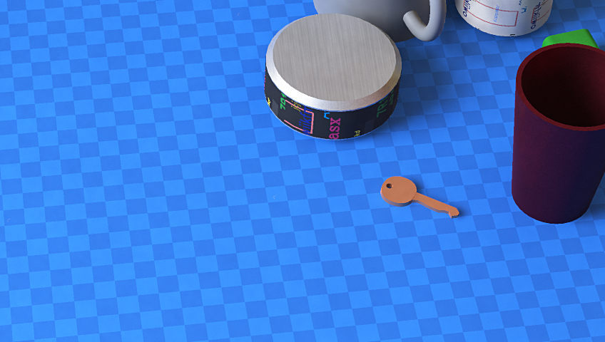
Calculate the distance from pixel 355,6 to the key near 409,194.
The 3D distance between pixel 355,6 and the key near 409,194 comes to 14.2 cm.

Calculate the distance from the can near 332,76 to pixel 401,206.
The 3D distance between the can near 332,76 and pixel 401,206 comes to 9.2 cm.

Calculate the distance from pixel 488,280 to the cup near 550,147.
The 3D distance between pixel 488,280 and the cup near 550,147 comes to 8.9 cm.

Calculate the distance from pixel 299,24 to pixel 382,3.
The 3D distance between pixel 299,24 and pixel 382,3 comes to 5.7 cm.

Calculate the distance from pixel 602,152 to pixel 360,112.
The 3D distance between pixel 602,152 and pixel 360,112 comes to 15.5 cm.

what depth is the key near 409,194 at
The key near 409,194 appears at a camera distance of 112.9 cm.

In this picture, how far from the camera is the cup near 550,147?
In camera coordinates, the cup near 550,147 has a depth of 106.6 cm.

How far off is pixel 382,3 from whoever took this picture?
The distance between the camera and pixel 382,3 comes out to 119.1 cm.

